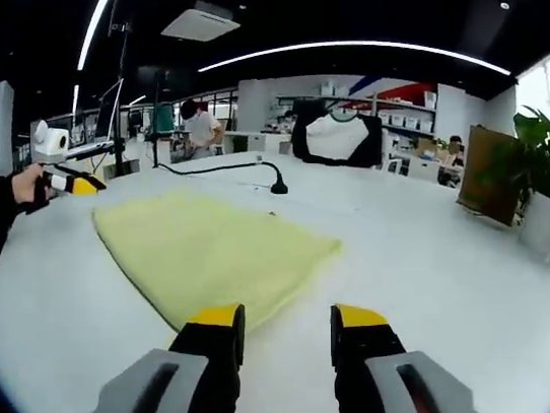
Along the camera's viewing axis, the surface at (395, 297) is 0.167 m out.
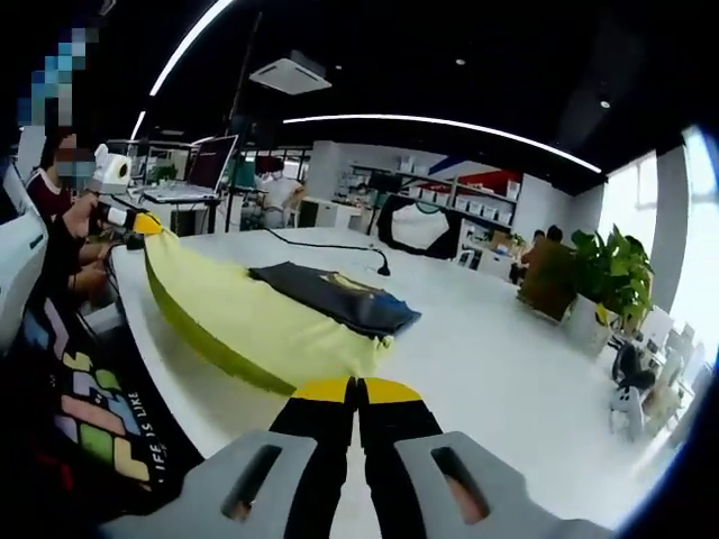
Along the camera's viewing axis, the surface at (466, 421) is 0.204 m out.
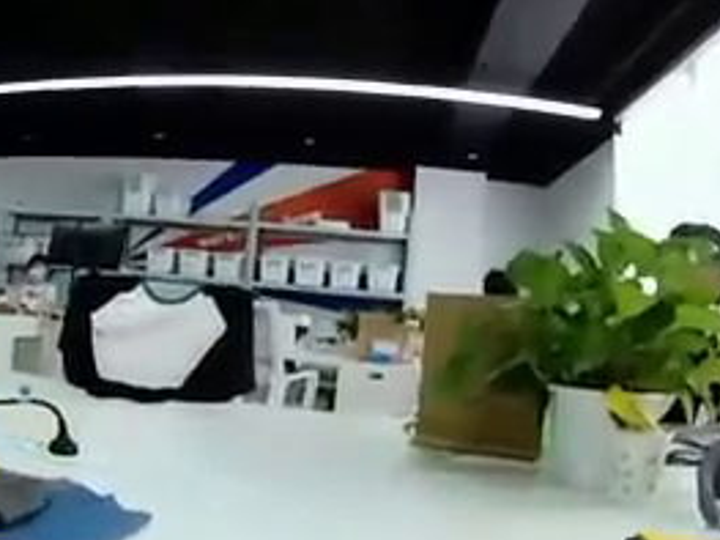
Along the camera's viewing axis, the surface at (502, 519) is 0.546 m out.
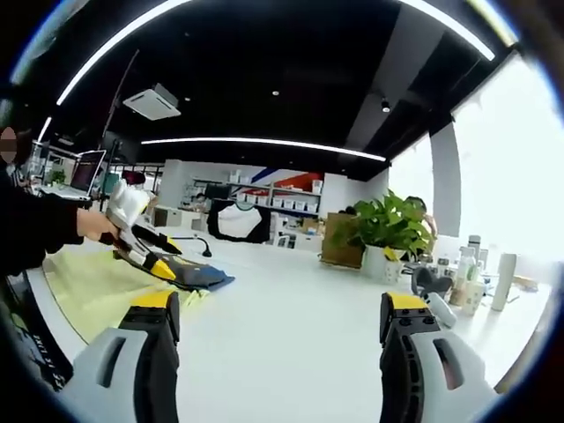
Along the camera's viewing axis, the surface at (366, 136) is 3.180 m out.
